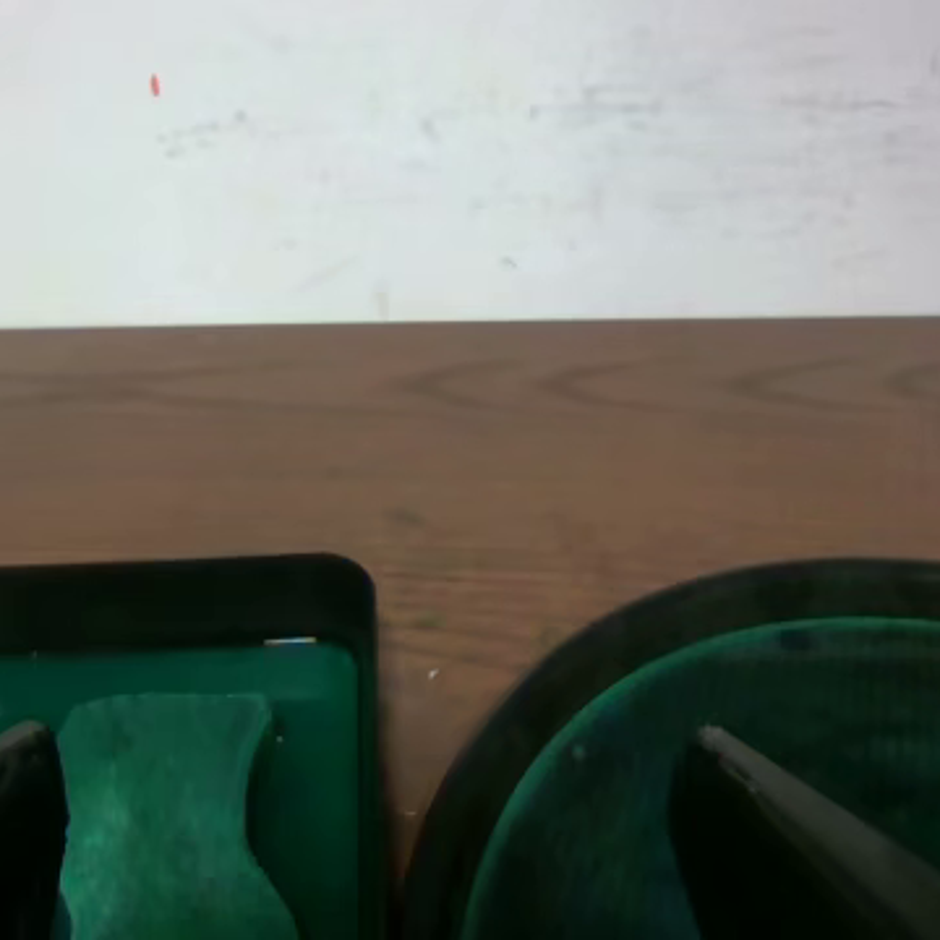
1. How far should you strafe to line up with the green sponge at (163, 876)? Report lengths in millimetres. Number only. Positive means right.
-56
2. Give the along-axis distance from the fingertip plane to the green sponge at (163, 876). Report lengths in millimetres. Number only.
89
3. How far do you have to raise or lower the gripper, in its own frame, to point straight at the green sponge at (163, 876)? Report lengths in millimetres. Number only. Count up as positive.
-131
